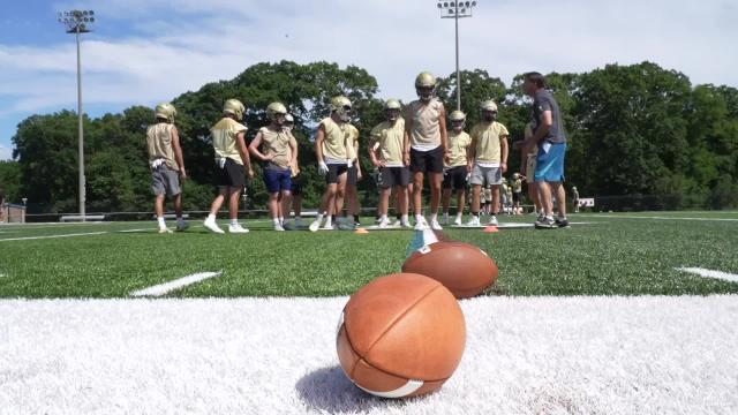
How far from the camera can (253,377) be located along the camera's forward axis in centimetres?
200

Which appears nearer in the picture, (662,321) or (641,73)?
(662,321)

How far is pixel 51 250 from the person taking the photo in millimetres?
7008

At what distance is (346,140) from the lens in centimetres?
1057

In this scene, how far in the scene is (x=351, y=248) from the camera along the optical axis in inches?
254

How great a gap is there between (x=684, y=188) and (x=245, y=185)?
48617 mm

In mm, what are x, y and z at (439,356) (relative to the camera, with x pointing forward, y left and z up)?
(1744, -203, -427)

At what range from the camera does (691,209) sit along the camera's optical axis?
40125 millimetres

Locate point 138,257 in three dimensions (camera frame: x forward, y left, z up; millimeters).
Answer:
(5945, 2240, -488)

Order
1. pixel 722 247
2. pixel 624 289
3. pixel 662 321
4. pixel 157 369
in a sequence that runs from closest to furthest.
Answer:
pixel 157 369, pixel 662 321, pixel 624 289, pixel 722 247

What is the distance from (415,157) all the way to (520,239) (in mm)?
2359

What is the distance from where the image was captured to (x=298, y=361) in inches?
85.8

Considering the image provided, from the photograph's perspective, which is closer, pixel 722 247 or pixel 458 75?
pixel 722 247

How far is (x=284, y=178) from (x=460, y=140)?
3876mm

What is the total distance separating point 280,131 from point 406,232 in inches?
121

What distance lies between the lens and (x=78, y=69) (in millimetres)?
38219

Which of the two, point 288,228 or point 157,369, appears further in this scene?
point 288,228

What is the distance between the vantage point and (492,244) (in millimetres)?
6590

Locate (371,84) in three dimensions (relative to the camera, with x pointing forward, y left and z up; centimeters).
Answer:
(5453, -26, 1097)

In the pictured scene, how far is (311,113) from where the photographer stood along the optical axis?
5512cm

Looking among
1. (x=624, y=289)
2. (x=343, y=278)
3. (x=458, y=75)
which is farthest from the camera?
(x=458, y=75)

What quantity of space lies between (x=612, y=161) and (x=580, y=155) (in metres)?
3.13

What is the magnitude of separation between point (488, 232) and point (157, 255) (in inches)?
183
